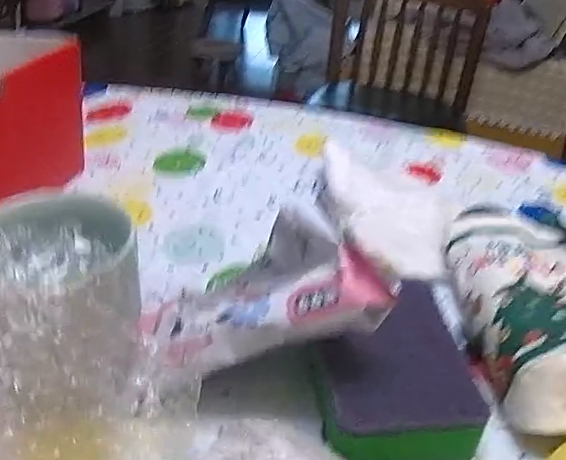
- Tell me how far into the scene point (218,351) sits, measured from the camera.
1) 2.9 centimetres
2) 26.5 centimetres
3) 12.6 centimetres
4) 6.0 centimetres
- 2) 26.5 centimetres
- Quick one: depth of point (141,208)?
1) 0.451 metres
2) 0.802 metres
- 1) 0.451 metres
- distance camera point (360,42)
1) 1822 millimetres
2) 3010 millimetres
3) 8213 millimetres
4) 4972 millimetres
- 1) 1822 millimetres
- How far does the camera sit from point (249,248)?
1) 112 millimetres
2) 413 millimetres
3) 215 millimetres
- 2) 413 millimetres
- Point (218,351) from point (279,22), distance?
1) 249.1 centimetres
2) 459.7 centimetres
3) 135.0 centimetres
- 1) 249.1 centimetres
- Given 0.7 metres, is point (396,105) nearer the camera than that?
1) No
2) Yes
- 1) No
